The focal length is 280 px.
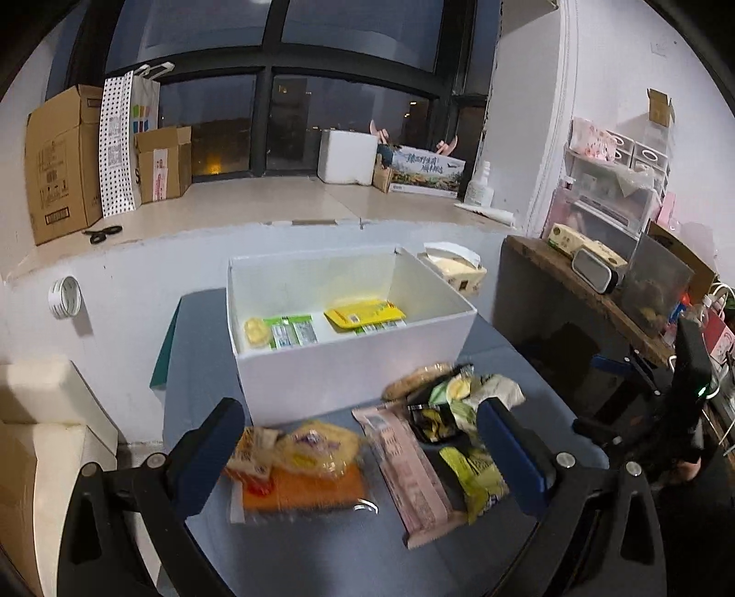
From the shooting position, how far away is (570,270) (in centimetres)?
59.6

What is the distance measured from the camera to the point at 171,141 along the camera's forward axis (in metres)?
0.503

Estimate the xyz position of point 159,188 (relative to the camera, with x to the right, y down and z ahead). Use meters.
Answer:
(-0.559, -0.357, 0.568)

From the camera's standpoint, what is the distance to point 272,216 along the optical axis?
0.509 metres

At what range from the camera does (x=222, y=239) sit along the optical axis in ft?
1.501

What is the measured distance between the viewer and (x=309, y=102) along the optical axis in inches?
30.77

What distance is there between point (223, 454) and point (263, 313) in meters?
0.376

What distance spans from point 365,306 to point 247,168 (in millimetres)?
761

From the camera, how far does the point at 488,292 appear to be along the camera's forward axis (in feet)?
2.799

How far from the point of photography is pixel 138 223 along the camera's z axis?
1.468 feet

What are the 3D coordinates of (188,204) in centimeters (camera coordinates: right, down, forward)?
(-43.4, -28.4, 56.5)

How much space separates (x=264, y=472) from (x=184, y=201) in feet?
2.211

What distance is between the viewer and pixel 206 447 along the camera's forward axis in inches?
2.87

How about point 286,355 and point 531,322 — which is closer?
point 286,355

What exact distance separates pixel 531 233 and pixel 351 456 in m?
0.863

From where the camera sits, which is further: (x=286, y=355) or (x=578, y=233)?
(x=578, y=233)

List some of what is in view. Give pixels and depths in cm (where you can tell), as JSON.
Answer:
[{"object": "tape roll", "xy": [65, 297]}, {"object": "yellow pack", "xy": [363, 315], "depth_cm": 45.8}, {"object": "orange pack", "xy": [303, 494], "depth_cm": 23.0}, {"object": "pink bar", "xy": [414, 473], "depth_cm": 25.0}, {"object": "wooden side table", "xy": [596, 298], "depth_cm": 48.9}, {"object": "white open box", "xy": [349, 368], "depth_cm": 29.0}]

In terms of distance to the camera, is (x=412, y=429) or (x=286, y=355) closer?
(x=286, y=355)
